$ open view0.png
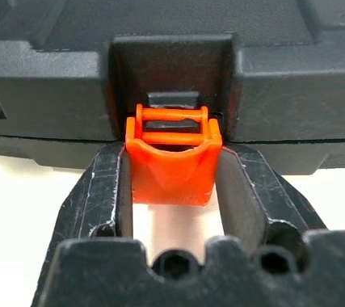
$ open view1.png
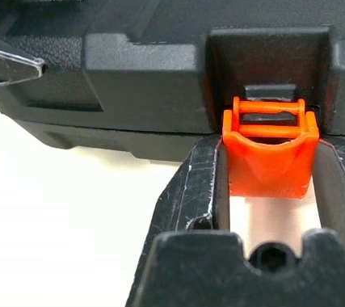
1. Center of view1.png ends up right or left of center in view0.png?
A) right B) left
B) left
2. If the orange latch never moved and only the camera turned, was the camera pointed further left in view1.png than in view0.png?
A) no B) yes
B) yes
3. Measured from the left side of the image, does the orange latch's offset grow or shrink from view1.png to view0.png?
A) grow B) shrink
B) shrink
